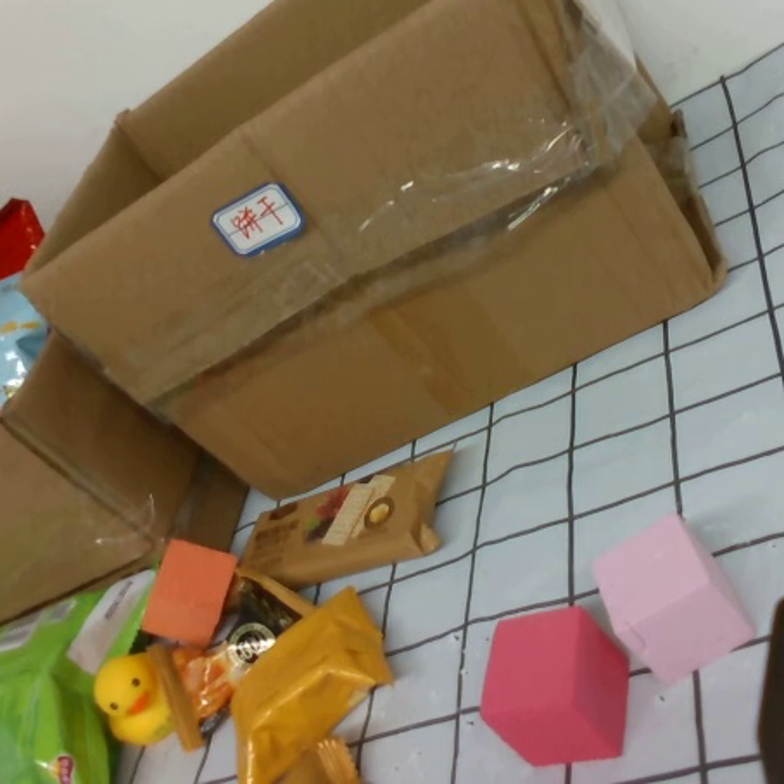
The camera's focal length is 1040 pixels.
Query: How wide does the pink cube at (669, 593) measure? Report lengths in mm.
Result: 42
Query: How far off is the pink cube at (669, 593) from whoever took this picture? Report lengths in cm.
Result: 34.3
